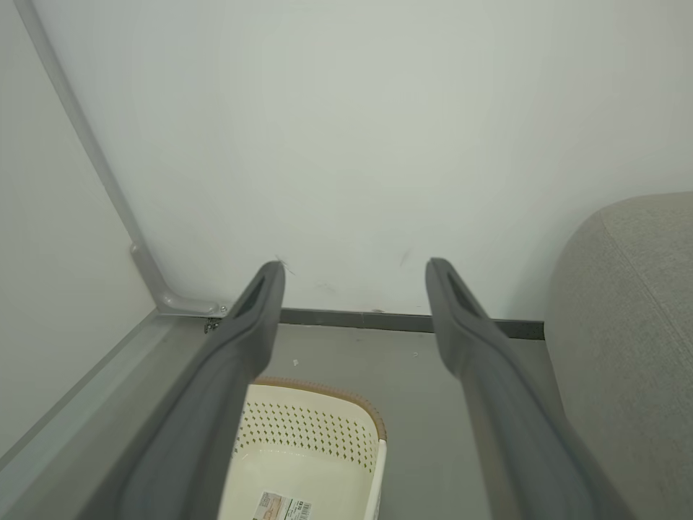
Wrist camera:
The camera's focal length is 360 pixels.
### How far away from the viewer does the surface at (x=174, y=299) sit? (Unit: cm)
82.7 centimetres

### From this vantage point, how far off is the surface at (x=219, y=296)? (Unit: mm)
840 millimetres

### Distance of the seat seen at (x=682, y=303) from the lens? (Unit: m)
0.284 metres

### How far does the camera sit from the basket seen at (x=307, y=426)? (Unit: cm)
53.5 centimetres

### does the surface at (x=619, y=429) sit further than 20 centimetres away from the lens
yes

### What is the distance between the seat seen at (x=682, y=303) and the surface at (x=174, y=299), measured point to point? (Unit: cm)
86.5 centimetres

